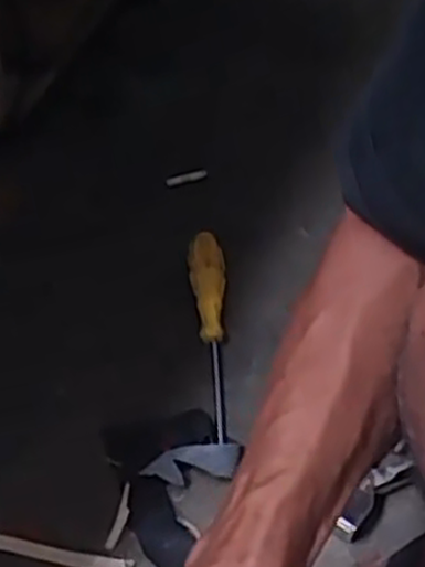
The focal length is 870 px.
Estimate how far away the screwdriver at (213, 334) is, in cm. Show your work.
Edge pixels: (213, 233), (216, 442)
Actual size across the view ≈ 17.5 cm
Size in pixels = √((216 − 213)² + (442 − 233)²) = 209 px
Distance = focal length × actual size ÷ size in pixels = 870 × 17.5 ÷ 209 = 72.8 cm
